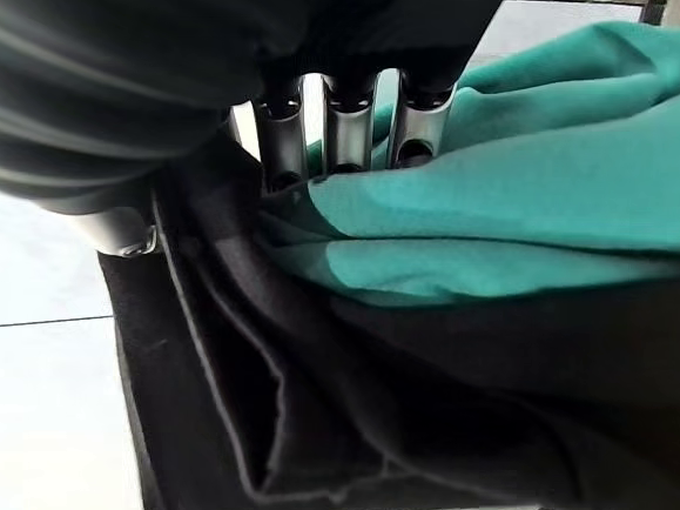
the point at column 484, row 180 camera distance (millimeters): 92
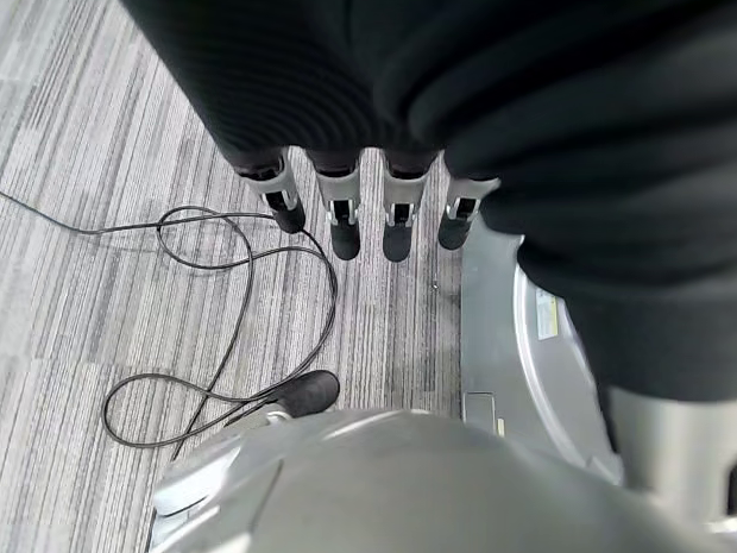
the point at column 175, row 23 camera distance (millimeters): 55
